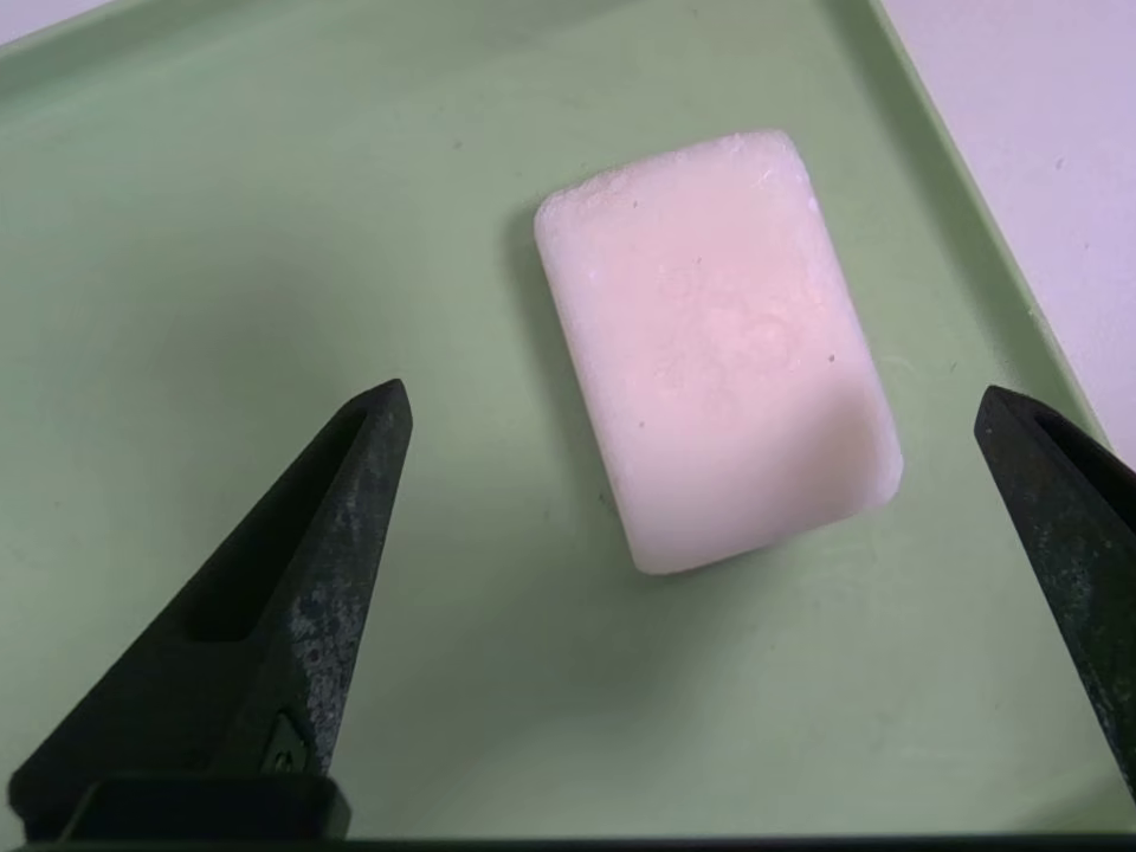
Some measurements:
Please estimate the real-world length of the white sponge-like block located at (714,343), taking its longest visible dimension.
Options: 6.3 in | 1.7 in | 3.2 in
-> 3.2 in
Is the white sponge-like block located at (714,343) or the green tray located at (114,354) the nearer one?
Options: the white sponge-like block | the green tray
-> the white sponge-like block
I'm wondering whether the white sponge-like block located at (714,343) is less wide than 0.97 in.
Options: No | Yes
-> No
